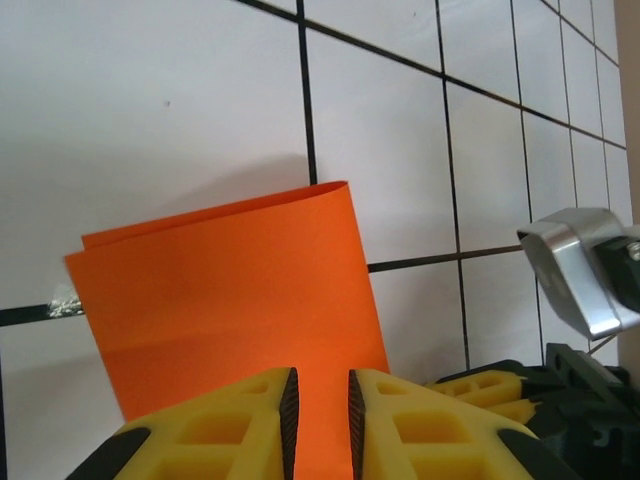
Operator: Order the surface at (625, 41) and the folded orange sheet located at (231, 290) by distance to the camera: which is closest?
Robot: the folded orange sheet located at (231, 290)
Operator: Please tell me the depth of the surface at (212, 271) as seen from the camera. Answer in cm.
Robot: 12.2 cm
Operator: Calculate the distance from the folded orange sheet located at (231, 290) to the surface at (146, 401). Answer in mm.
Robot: 39 mm
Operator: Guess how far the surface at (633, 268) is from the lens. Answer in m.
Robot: 0.116 m
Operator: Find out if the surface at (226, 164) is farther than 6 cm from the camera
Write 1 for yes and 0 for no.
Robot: 1
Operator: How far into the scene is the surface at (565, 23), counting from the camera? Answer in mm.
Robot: 359 mm
